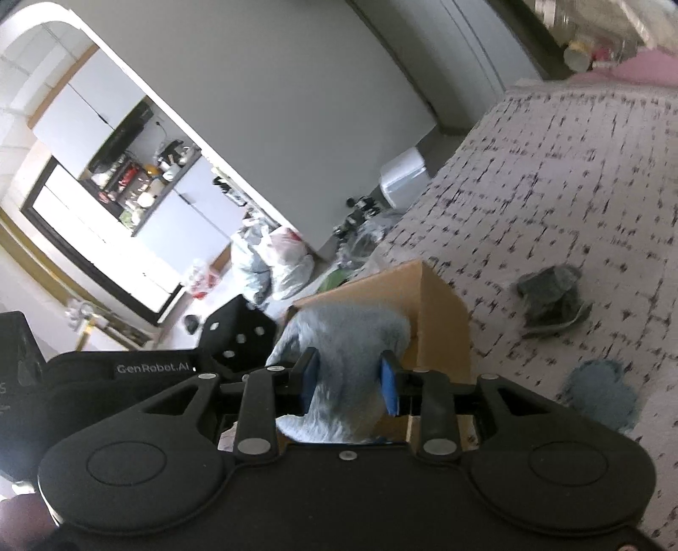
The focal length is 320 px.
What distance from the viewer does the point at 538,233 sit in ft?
0.92

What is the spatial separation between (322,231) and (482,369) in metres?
1.21

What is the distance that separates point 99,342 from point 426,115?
9.559 ft

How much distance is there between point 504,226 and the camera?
317 mm

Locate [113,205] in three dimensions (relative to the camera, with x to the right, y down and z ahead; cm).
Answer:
(-204.2, -64.6, 214.6)

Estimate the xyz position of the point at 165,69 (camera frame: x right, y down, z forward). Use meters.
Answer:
(-0.690, -0.798, 0.853)

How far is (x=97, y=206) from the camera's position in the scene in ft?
6.94

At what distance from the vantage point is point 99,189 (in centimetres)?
204.1

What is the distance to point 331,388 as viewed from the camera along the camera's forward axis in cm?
13.2

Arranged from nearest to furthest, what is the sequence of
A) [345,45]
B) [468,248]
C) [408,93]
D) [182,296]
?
[468,248], [345,45], [408,93], [182,296]

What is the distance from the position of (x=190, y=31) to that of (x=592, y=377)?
1.45 meters

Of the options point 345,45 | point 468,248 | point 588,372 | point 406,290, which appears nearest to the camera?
point 588,372

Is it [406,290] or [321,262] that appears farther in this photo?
[321,262]

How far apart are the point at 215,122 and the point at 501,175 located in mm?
1082

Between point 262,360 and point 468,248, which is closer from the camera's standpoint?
point 468,248

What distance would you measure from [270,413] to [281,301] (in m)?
1.43

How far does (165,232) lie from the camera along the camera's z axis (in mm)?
2135

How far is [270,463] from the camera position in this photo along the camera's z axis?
52mm

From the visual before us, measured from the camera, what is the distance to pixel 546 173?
1.011 feet

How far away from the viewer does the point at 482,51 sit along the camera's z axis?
88.2 cm

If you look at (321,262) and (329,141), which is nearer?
(329,141)

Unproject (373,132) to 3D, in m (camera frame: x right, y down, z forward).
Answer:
(0.115, -0.672, 1.337)

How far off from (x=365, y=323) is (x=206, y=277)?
2.32 meters
